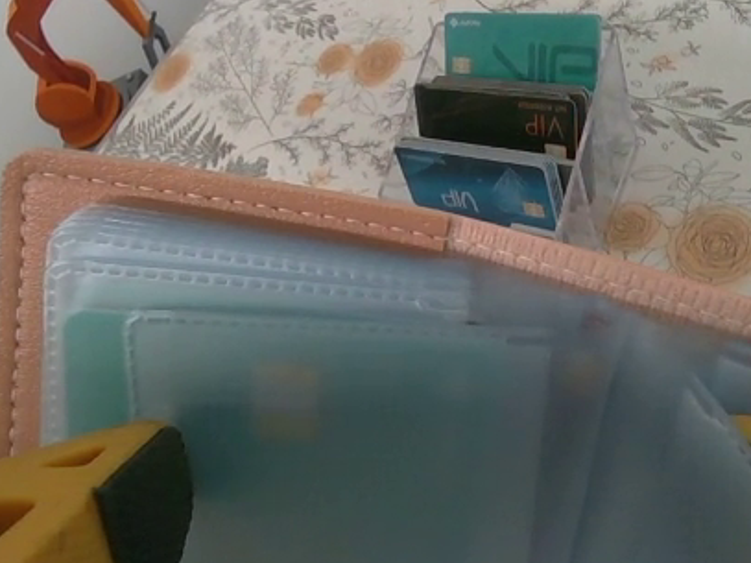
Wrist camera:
(1) Work out how the tool tip must move in its own frame to touch the tan leather seen at 50,183. Report lengths in millimeters. No need to be exact.
Solution: 50 left, 32 up, 13 forward
(2) Looking at the image, is the teal credit card seen at 550,48 situated on the gripper's left or right?
Solution: right
(3) to reach the wallet seen at 456,423 the gripper should move how much each direction in its frame
Report lengths in millimeters. No need to be exact.
Solution: 2 right, 5 up, 1 forward
(4) How far forward of the tool tip is the teal credit card seen at 550,48, along the tool axis? Report lengths in millimeters. No need to be exact.
Solution: 273
